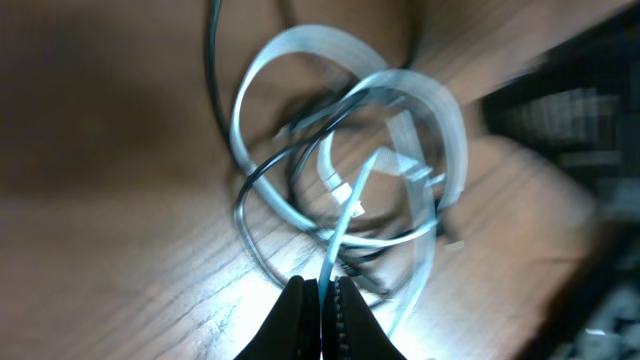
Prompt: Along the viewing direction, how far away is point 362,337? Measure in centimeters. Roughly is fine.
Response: around 6 centimeters

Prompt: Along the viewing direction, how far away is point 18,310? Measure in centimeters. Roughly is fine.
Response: around 16 centimeters

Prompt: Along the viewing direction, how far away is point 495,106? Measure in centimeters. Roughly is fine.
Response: around 15 centimeters

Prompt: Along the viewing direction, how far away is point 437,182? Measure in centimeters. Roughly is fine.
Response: around 24 centimeters

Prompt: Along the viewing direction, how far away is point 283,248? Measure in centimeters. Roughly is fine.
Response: around 20 centimeters

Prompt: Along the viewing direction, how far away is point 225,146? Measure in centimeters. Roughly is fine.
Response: around 19 centimeters

